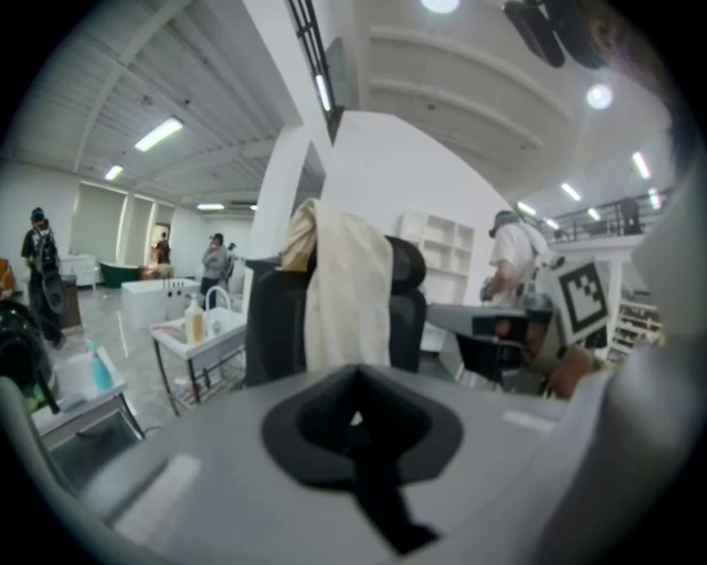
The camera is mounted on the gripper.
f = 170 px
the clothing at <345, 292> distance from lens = 287 mm
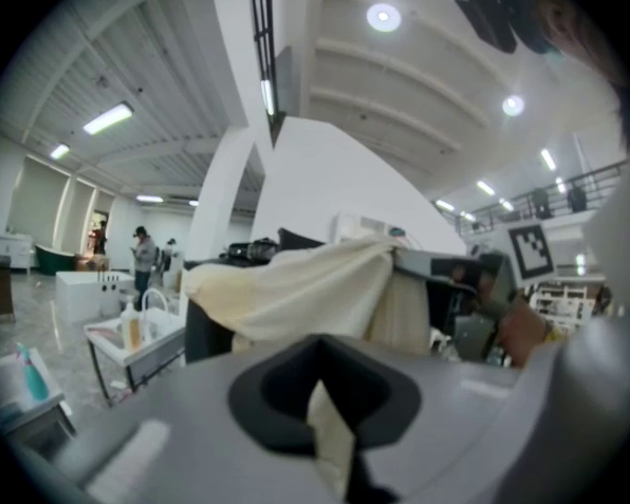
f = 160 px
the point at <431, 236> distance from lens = 2529 mm
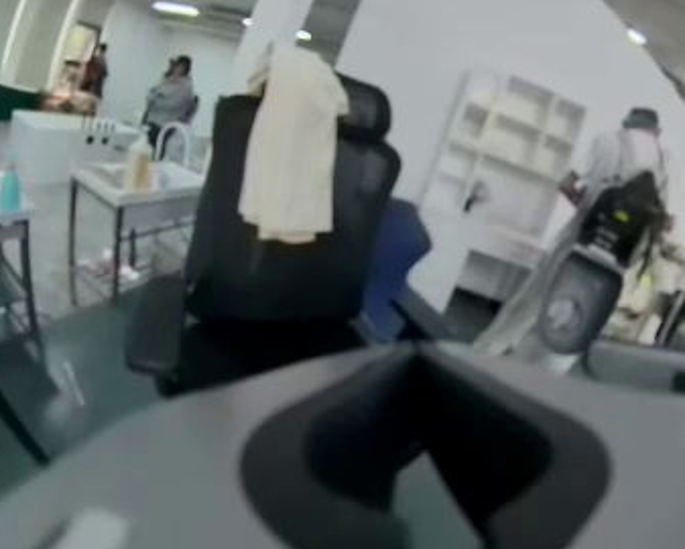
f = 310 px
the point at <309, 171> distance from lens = 709 mm
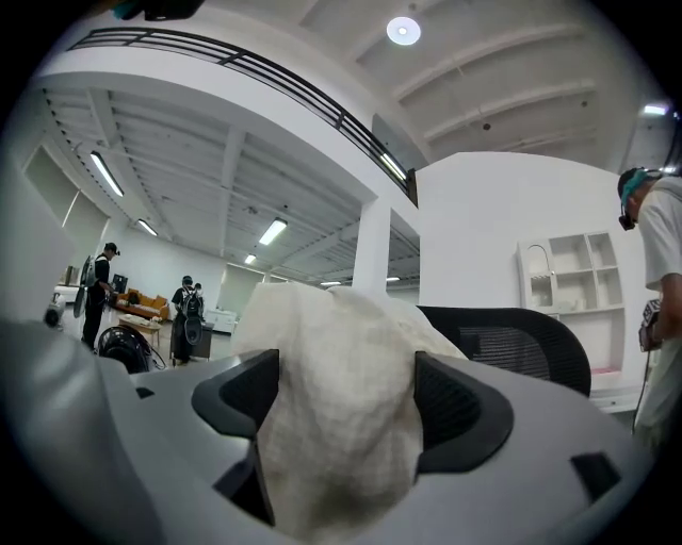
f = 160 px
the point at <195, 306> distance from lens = 2292 mm
